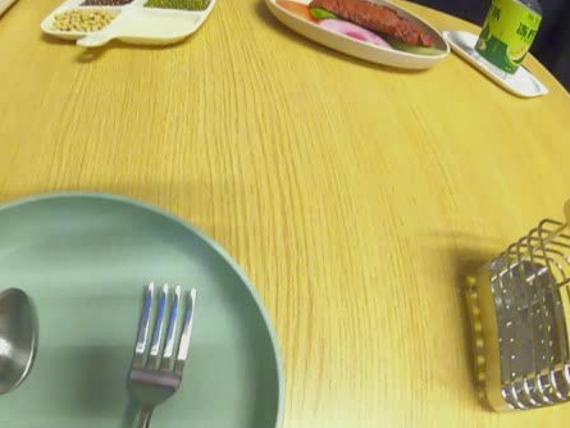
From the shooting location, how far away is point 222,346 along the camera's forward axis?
0.628 ft

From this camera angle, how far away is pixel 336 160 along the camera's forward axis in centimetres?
29.6

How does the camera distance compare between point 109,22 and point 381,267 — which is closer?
point 381,267

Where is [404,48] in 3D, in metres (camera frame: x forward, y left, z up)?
(0.418, -0.149, 0.210)

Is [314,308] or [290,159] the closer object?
[314,308]

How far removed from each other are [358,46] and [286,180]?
21.1 cm

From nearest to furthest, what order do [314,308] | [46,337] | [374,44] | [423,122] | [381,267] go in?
[46,337], [314,308], [381,267], [423,122], [374,44]

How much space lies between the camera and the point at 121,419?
0.161 m

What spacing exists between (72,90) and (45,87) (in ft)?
0.091

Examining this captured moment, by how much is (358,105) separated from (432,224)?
132mm

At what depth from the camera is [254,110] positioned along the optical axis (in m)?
0.316

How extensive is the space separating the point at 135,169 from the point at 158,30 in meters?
0.205

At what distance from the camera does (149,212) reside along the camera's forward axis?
0.205m

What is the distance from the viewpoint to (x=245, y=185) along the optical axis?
267 millimetres

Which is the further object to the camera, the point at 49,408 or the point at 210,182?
the point at 210,182

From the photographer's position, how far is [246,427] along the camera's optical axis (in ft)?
0.549

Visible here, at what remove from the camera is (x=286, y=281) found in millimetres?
230

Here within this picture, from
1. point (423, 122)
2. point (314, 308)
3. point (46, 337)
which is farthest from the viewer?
point (423, 122)

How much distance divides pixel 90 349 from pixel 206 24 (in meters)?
0.386

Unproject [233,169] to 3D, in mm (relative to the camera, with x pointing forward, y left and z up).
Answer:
(273, 32, 33)

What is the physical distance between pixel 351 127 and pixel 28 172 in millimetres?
239

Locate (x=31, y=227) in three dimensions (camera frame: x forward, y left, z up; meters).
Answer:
(0.197, 0.135, -0.004)

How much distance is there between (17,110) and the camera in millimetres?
284
